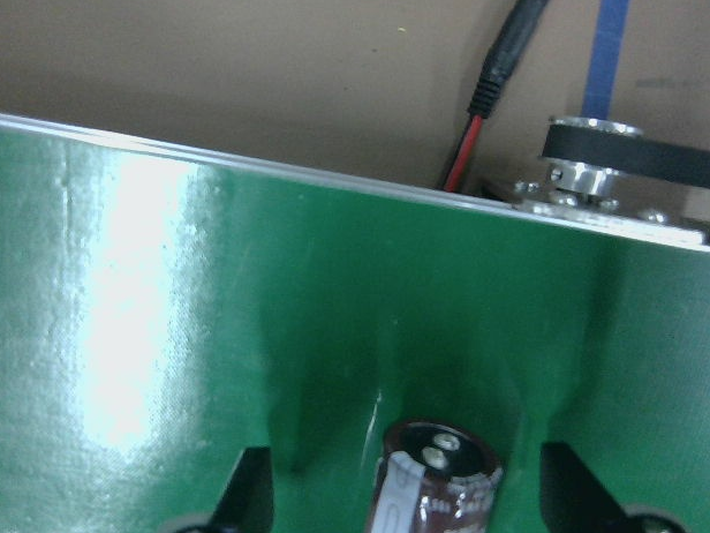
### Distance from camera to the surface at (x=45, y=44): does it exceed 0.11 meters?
Yes.

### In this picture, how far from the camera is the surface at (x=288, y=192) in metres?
0.13

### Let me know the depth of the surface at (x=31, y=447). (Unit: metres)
0.15

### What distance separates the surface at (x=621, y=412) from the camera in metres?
0.15

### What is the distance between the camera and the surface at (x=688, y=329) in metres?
0.14

